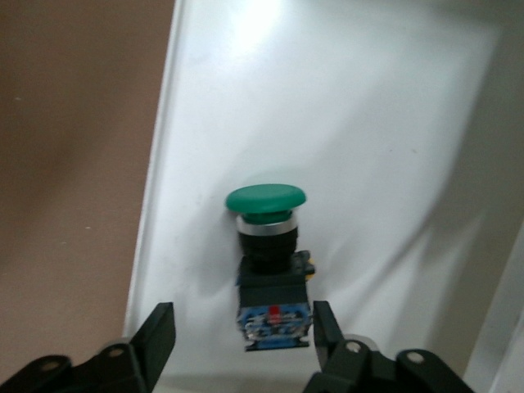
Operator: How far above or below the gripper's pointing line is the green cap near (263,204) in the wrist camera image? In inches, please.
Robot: up 2.2
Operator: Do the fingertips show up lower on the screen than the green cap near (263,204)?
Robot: yes
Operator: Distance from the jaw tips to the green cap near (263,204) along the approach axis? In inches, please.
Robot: 0.4
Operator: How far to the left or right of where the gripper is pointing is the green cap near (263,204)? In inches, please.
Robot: right 0.4
